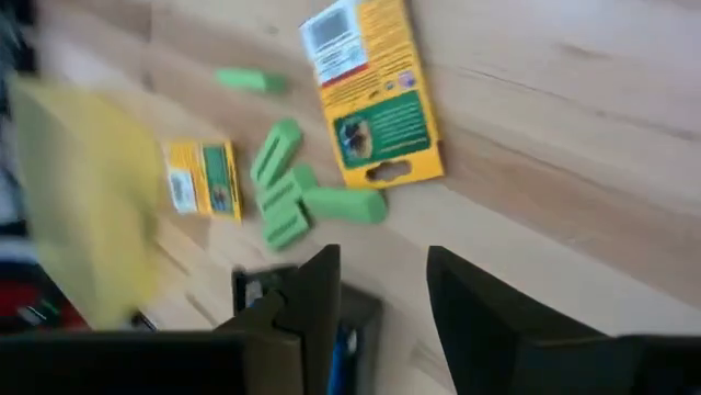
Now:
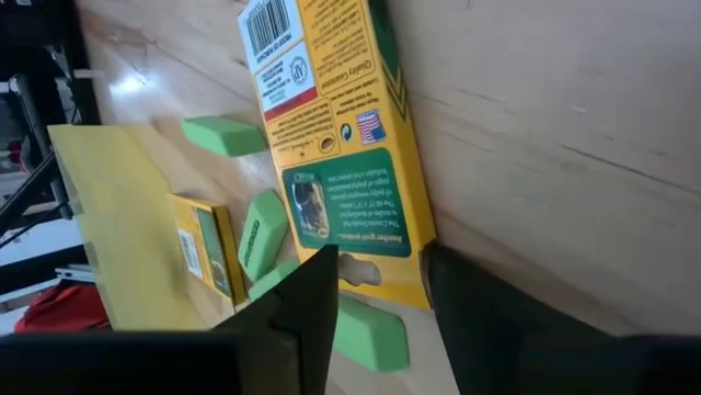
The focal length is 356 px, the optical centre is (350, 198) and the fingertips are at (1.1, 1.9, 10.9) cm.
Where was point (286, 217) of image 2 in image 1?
[303, 134]
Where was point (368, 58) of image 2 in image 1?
[406, 44]
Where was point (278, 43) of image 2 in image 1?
[339, 39]
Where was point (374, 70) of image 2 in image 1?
[409, 49]
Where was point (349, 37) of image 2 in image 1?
[394, 33]
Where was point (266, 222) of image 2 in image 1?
[286, 137]
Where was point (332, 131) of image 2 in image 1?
[378, 86]
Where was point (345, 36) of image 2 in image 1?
[391, 33]
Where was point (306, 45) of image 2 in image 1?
[361, 39]
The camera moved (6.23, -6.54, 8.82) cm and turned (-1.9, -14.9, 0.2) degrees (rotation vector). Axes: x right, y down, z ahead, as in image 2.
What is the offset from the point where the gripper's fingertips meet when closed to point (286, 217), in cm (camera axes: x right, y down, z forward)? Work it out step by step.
Same point in image 1: (303, 134)
Lens distortion: small
Corrected for the turn = (303, 134) rotated by (1.9, 14.9, -0.2) degrees = (396, 122)
Shift in x = 396 − 286 = 110 px
Pixels from centre = 396 − 350 = 46 px
Depth = (focal length × move right − pixels from centre × move ahead) ÷ shift = (356 × 6.23 − 46 × 8.82) ÷ 110 = (2217.88 − 405.72) ÷ 110 = 1812.16 ÷ 110 = 16.5 cm
Right of the camera = (x − centre x) × depth ÷ focal length = (286 − 350) × 16.5 ÷ 356 = -3.0 cm
Down from the camera = (y − centre y) × depth ÷ focal length = (217 − 198) × 16.5 ÷ 356 = 0.9 cm
Offset = (right, down, depth) − fingertips = (-3.0, 0.9, 16.5) − (1.1, 1.9, 10.9) = (-4.1, -1.0, 5.6) cm
Between the fingers? no
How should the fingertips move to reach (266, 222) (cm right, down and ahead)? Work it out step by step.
Same point in image 1: (286, 137)
Lens distortion: small
Corrected for the turn = (286, 137) rotated by (1.9, 14.9, -0.2) degrees = (379, 126)
Shift in x = 379 − 266 = 113 px
Pixels from centre = 379 − 350 = 29 px
Depth = (focal length × move right − pixels from centre × move ahead) ÷ shift = (356 × 6.23 − 29 × 8.82) ÷ 113 = (2217.88 − 255.78) ÷ 113 = 1962.1 ÷ 113 = 17.4 cm
Right of the camera = (x − centre x) × depth ÷ focal length = (266 − 350) × 17.4 ÷ 356 = -4.1 cm
Down from the camera = (y − centre y) × depth ÷ focal length = (222 − 198) × 17.4 ÷ 356 = 1.2 cm
Offset = (right, down, depth) − fingertips = (-4.1, 1.2, 17.4) − (1.1, 1.9, 10.9) = (-5.2, -0.7, 6.5) cm
Between the fingers? no
